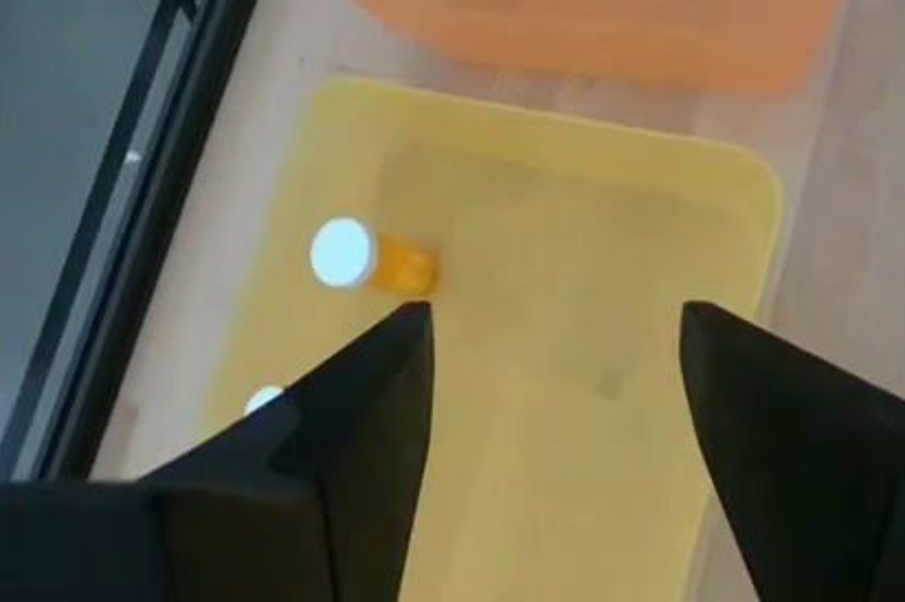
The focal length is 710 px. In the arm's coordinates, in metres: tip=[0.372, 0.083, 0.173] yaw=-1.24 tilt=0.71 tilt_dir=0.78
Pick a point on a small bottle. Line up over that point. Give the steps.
Small bottle: pixel (361, 258)
Spot straight below the gripper: (687, 384)
Offset right in the image: about -0.106 m
Offset up in the image: about 0.045 m
Image right, in the arm's axes = (cos(yaw), sin(yaw)) = (cos(-1.24), sin(-1.24)) = (0.325, -0.946)
Image up, in the arm's axes = (-sin(yaw), cos(yaw)) = (0.946, 0.325)
Move = offset right * image right + offset up * image up = -0.106 * (0.325, -0.946) + 0.045 * (0.946, 0.325) = (0.008, 0.115) m
Goal = tip + move = (0.372, 0.083) + (0.008, 0.115) = (0.380, 0.198) m
Distance to move = sqrt(0.008^2 + 0.115^2) = 0.115 m
Lined up already (within 0.02 m)? 0.115 >= 0.02, so no
